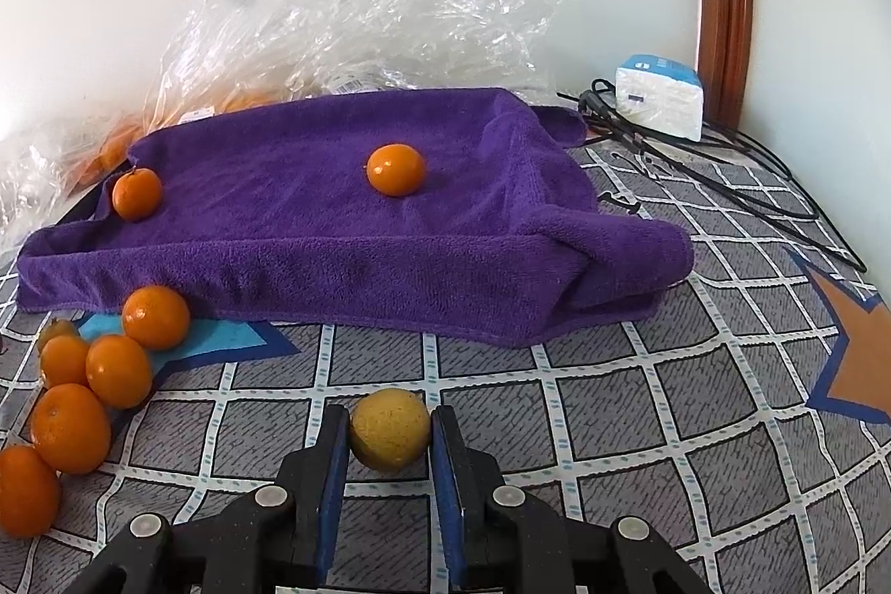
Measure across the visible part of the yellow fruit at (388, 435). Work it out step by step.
Physical span ≈ 2.3 cm
Edge pixels: (384, 473), (394, 388)
Span in pixels = √((394 - 384)² + (473 - 388)²) = 86 px
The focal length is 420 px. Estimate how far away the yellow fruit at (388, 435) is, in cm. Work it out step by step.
Depth = focal length × physical span / span in pixels = 420 × 2.3 / 86 = 11.2 cm
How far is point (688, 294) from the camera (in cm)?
15.2
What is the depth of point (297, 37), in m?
0.364
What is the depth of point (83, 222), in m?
0.240
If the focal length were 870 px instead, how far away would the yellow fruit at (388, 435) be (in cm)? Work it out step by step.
Depth = focal length × physical span / span in pixels = 870 × 2.3 / 86 = 23.3 cm
